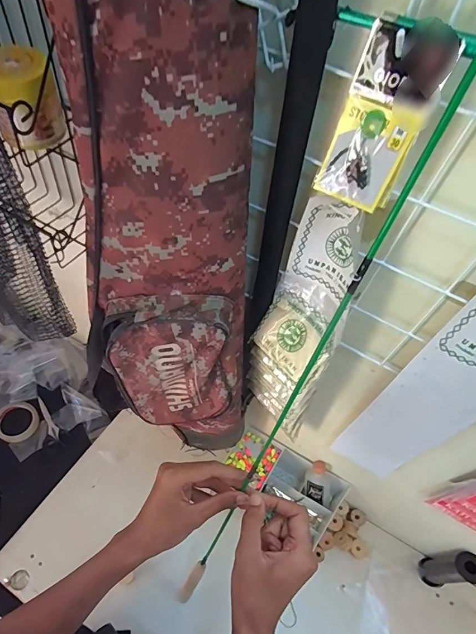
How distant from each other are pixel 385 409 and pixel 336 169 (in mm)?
286

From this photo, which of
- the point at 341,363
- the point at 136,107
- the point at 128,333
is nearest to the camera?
the point at 136,107

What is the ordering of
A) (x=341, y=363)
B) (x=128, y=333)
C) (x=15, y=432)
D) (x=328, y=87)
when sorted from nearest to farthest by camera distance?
(x=328, y=87)
(x=128, y=333)
(x=341, y=363)
(x=15, y=432)

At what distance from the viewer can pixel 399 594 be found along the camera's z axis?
621mm

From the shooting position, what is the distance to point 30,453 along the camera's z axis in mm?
684

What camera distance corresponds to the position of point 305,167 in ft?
1.151

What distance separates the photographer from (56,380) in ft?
2.656

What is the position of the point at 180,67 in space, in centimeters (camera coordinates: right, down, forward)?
(-4.0, -14.9, 26.3)

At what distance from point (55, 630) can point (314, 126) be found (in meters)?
0.519

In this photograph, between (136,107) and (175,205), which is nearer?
(136,107)

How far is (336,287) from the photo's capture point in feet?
1.304

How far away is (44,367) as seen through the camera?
2.657ft

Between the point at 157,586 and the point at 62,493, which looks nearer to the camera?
the point at 157,586

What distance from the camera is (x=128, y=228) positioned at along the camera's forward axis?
1.093 feet

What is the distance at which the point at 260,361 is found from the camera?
489 millimetres

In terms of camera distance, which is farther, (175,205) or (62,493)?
(62,493)

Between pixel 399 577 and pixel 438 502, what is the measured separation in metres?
0.240

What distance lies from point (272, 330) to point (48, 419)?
588 millimetres

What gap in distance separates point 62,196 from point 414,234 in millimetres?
468

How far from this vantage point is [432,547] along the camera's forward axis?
0.640 metres

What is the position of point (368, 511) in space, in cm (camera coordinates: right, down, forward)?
(25.9, 39.7, 69.6)

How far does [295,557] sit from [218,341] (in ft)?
0.760

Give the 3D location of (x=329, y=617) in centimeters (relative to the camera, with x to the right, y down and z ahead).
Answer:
(16.9, 55.6, 58.8)
